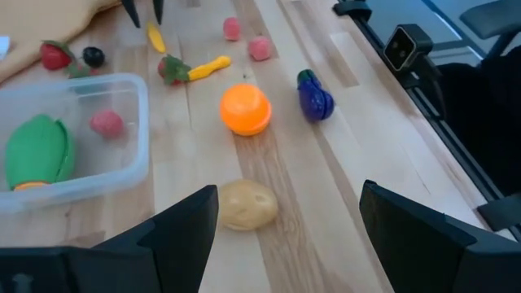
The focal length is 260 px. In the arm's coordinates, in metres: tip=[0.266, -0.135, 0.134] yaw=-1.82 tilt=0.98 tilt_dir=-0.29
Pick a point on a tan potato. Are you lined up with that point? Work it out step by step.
Tan potato: at (248, 206)
Spot straight below the gripper: (265, 269)
Gap right in the image ≈ -0.016 m
Gap up in the image ≈ 0.042 m
Image right, in the arm's axes = (cos(yaw), sin(yaw)) = (cos(-1.82), sin(-1.82)) = (-0.247, -0.969)
Image up, in the arm's axes = (-sin(yaw), cos(yaw)) = (0.969, -0.247)
Move = gap right · image right + gap up · image up = -0.016 · (-0.247, -0.969) + 0.042 · (0.969, -0.247) = (0.045, 0.005) m
New position = tip + move = (0.266, -0.135) + (0.045, 0.005) = (0.311, -0.130) m
Length of the move = √(0.045² + 0.005²) = 0.045 m
Lined up (within 0.02 m)? 0.045 ≥ 0.02, so no
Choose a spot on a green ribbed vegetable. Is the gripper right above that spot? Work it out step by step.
Green ribbed vegetable: at (41, 143)
Spot straight below the gripper: (265, 269)
Gap right in the image ≈ -0.204 m
Gap up in the image ≈ 0.093 m
Image right, in the arm's axes = (cos(yaw), sin(yaw)) = (cos(-1.82), sin(-1.82)) = (-0.247, -0.969)
Image up, in the arm's axes = (-sin(yaw), cos(yaw)) = (0.969, -0.247)
Move = gap right · image right + gap up · image up = -0.204 · (-0.247, -0.969) + 0.093 · (0.969, -0.247) = (0.141, 0.175) m
New position = tip + move = (0.266, -0.135) + (0.141, 0.175) = (0.407, 0.040) m
Length of the move = √(0.141² + 0.175²) = 0.225 m
Lined up (within 0.02 m)? 0.225 ≥ 0.02, so no
